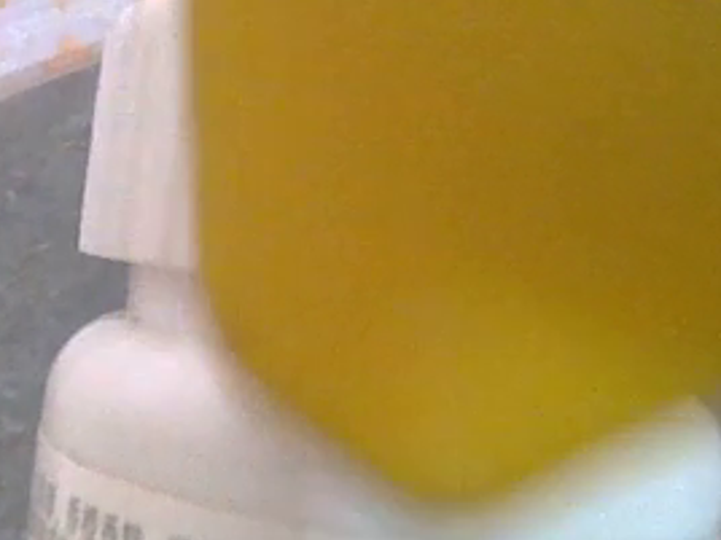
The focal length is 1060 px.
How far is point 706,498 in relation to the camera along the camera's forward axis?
6.9 centimetres

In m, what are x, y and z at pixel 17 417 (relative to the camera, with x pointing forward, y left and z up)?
(0.377, 0.124, -0.054)

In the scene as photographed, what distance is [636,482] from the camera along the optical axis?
0.07 m

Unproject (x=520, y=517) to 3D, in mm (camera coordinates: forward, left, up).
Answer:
(61, -9, -14)

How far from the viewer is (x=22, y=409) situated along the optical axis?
38.1 cm

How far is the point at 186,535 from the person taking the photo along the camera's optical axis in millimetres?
61

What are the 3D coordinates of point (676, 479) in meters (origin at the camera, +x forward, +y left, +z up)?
(0.067, -0.019, -0.013)

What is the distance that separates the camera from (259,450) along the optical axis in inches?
2.42

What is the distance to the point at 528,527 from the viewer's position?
0.202 feet

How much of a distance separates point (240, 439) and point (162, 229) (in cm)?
1.6

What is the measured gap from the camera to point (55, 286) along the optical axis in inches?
17.42

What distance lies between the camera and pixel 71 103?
0.58 meters

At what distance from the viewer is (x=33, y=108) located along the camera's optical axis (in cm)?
57.0
